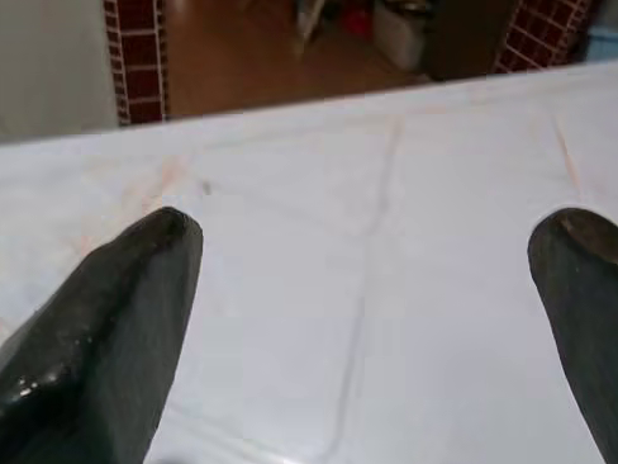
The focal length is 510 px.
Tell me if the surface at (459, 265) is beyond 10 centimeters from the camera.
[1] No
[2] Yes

2

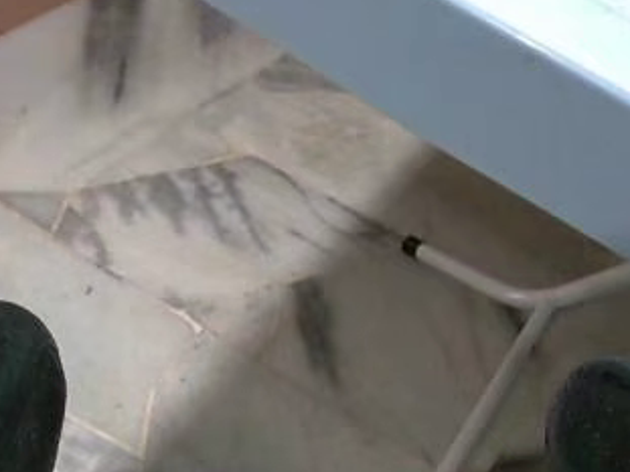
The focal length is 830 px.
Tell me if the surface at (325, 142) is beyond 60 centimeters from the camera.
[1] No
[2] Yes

2

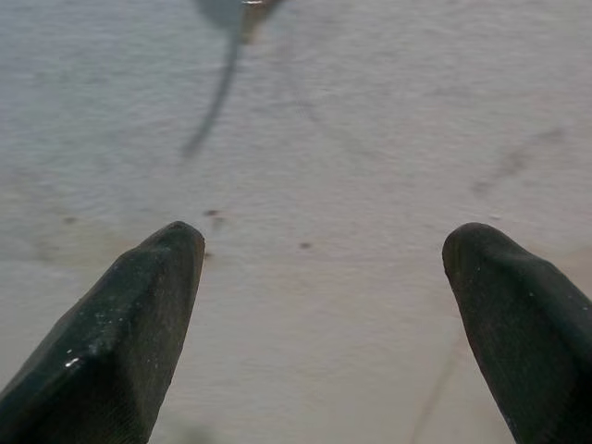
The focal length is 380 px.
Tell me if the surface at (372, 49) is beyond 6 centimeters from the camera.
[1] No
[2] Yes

2

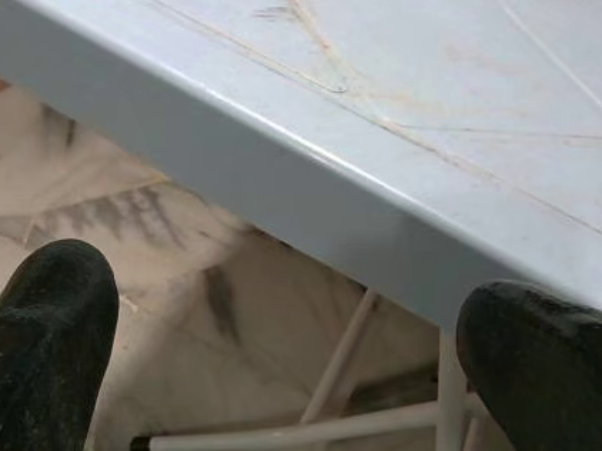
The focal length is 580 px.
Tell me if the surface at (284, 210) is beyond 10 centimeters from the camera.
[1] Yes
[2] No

1

